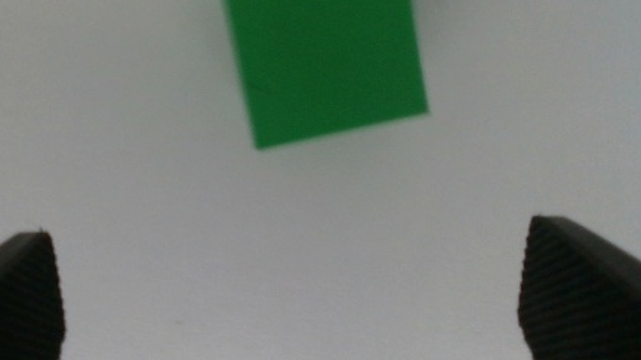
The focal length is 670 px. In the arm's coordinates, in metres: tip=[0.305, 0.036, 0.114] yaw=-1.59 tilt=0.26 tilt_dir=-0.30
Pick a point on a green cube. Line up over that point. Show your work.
Green cube: pixel (326, 42)
Spot straight below the gripper: (262, 180)
Gap right in the image ≈ 0.014 m
Gap up in the image ≈ 0.046 m
Image right, in the arm's axes = (cos(yaw), sin(yaw)) = (cos(-1.59), sin(-1.59)) = (-0.019, -1.000)
Image up, in the arm's axes = (-sin(yaw), cos(yaw)) = (1.000, -0.019)
Move = gap right * image right + gap up * image up = 0.014 * (-0.019, -1.000) + 0.046 * (1.000, -0.019) = (0.046, -0.015) m
New position = tip + move = (0.305, 0.036) + (0.046, -0.015) = (0.351, 0.021) m
Distance to move = sqrt(0.046^2 + (-0.015)^2) = 0.048 m
Lined up before moving (within 0.02 m)? 0.048 >= 0.02, so no
